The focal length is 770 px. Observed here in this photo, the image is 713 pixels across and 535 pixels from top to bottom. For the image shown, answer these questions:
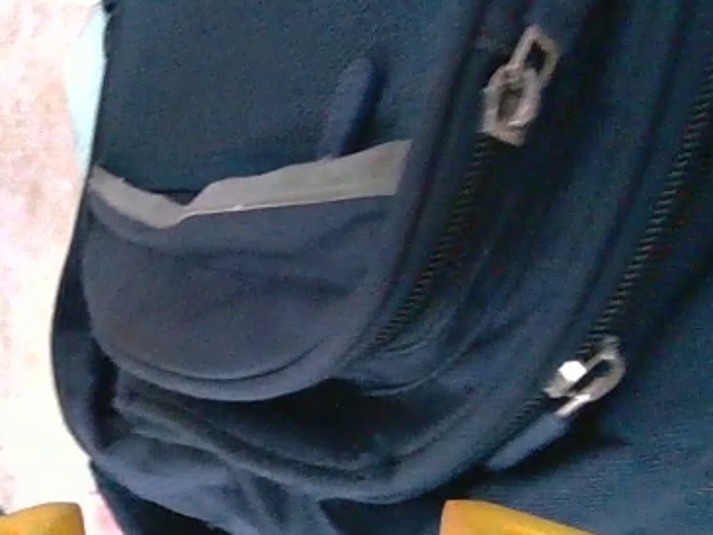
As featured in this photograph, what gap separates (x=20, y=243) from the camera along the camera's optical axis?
0.591 meters

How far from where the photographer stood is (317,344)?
14.3 centimetres

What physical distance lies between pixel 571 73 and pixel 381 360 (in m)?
0.062

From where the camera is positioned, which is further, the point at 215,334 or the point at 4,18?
the point at 4,18

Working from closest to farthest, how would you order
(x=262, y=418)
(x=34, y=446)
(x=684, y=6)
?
(x=684, y=6) → (x=262, y=418) → (x=34, y=446)

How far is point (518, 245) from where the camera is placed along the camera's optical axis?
0.144 m

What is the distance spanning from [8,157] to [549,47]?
1.907ft

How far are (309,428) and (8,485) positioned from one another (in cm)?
54.1

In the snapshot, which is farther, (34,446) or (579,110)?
(34,446)

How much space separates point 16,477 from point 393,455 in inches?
20.98

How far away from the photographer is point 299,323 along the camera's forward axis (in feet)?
0.493

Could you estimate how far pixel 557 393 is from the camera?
14.6 centimetres

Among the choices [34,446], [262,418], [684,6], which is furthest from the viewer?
[34,446]

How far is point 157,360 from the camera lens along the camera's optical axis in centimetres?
17.5

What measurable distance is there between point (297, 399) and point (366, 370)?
2.1 centimetres

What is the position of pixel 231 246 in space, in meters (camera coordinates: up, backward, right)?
(0.005, -0.172, -0.028)

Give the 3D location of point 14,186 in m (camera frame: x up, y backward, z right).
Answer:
(0.067, -0.606, -0.283)

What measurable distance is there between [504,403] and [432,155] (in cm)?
4.7

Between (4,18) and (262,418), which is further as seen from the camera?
(4,18)

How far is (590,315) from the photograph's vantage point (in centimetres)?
14.2

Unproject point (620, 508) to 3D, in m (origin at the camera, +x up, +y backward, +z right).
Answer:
(-0.047, -0.158, 0.051)

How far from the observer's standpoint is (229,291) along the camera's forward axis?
6.77 inches

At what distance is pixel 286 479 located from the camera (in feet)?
0.512
